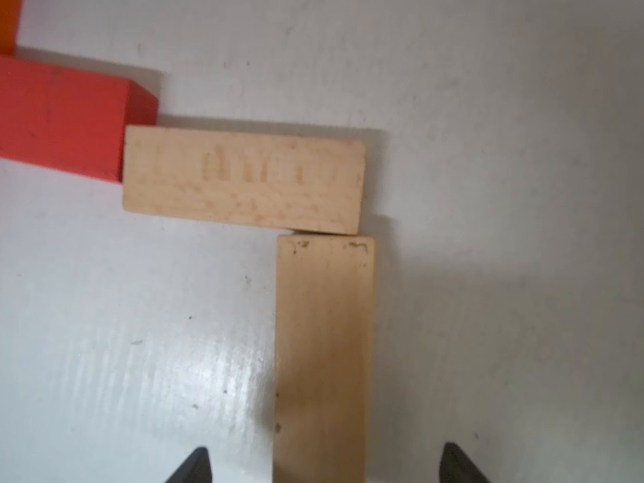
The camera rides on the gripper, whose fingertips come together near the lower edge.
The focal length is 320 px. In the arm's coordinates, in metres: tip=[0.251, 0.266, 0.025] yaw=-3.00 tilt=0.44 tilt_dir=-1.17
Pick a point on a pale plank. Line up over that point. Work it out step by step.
Pale plank: at (320, 390)
Where the gripper would land: (319, 467)
Error right in the image ≈ 0.001 m
Error up in the image ≈ 0.022 m
Image right, in the arm's axes = (cos(yaw), sin(yaw)) = (cos(-3.00), sin(-3.00)) = (-0.990, -0.141)
Image up, in the arm's axes = (-sin(yaw), cos(yaw)) = (0.141, -0.990)
Move = error right × image right + error up × image up = 0.001 × (-0.990, -0.141) + 0.022 × (0.141, -0.990) = (0.002, -0.022) m
New position = tip + move = (0.251, 0.266) + (0.002, -0.022) = (0.253, 0.244) m
Length of the move = √(0.002² + (-0.022)²) = 0.022 m
Lined up before the move (within 0.02 m)? 0.022 ≥ 0.02, so no
